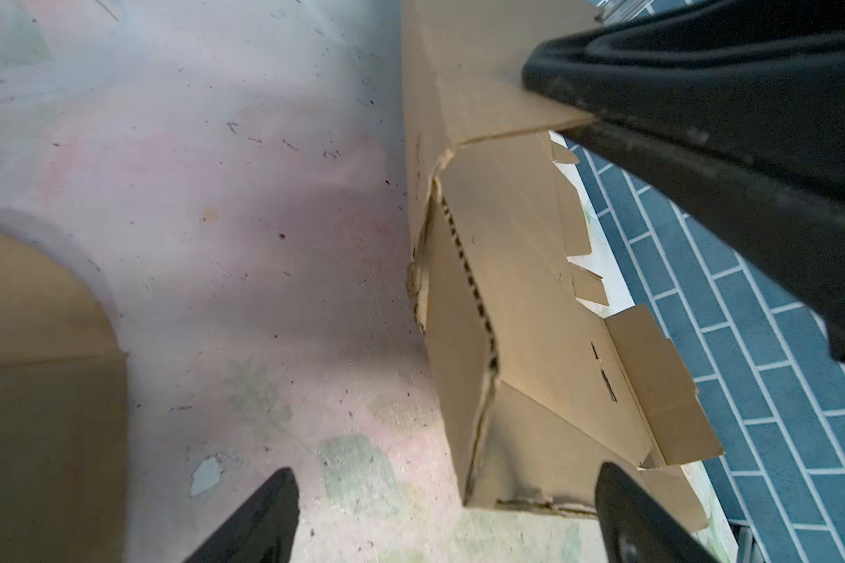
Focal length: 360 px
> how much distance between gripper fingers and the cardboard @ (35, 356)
Roughly 139 mm
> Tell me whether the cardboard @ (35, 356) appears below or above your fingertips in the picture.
Above
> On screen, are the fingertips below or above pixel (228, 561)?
Above
